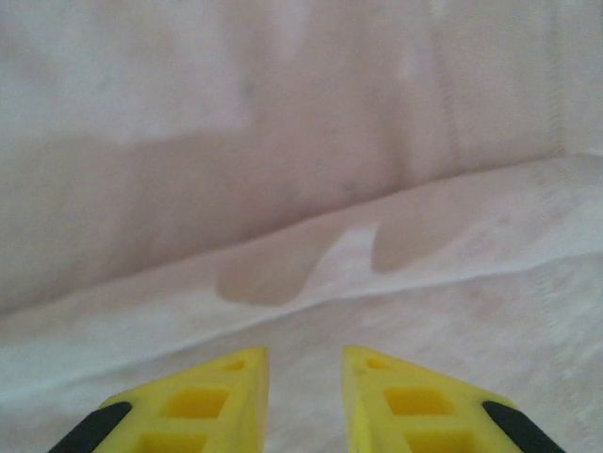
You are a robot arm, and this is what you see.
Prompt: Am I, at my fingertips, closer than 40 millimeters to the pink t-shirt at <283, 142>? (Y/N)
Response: N

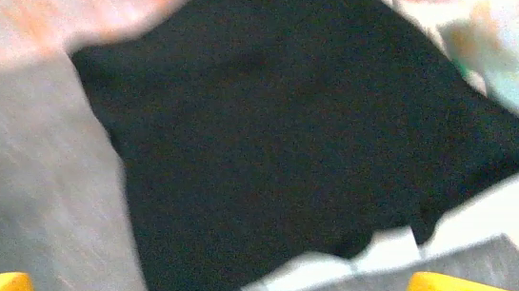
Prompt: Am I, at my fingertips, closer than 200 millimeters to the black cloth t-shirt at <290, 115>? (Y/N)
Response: Y

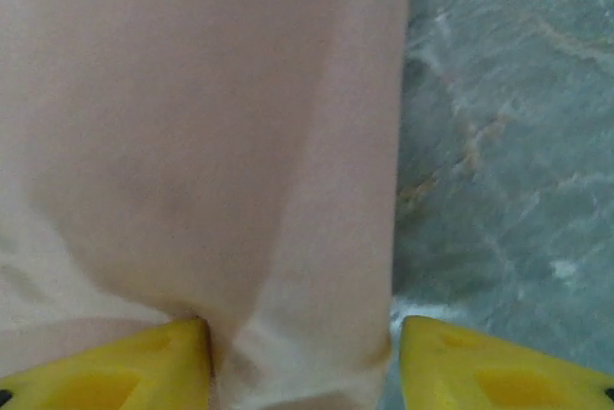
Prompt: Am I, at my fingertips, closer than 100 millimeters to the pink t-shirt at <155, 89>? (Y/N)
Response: Y

